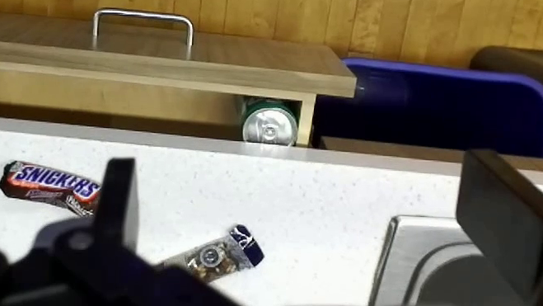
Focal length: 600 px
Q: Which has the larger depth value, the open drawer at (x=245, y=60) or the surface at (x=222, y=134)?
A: The surface at (x=222, y=134), it's more distant.
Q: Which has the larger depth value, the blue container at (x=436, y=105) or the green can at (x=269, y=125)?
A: The blue container, it's more distant.
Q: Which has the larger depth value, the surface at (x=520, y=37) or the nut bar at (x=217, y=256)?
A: The surface at (x=520, y=37), it's more distant.
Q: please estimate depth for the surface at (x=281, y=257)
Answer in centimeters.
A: Somewhere near 60.2 centimeters.
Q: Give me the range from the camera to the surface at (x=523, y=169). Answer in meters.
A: About 0.658 meters.
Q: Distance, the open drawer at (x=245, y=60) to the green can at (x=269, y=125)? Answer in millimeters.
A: It comes to 69 millimeters.
